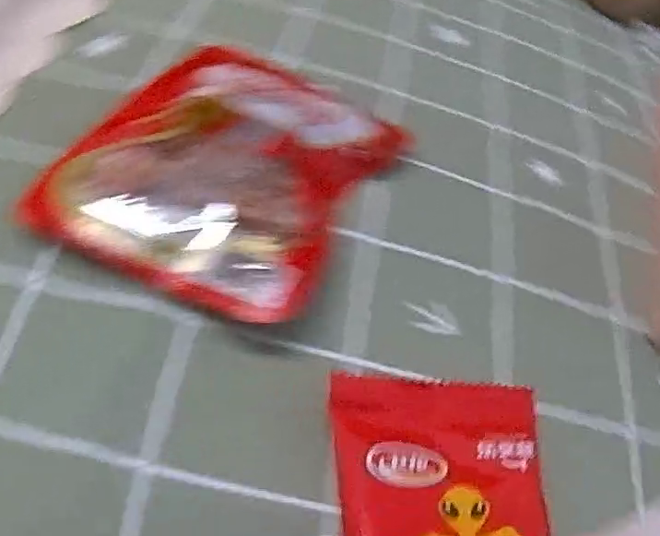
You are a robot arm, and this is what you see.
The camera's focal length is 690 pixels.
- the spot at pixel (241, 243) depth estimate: 201 mm
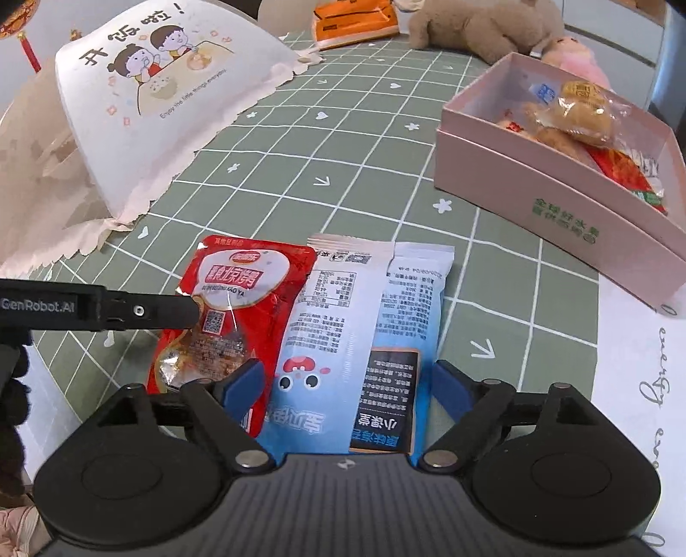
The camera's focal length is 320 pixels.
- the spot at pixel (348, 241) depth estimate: 200 mm
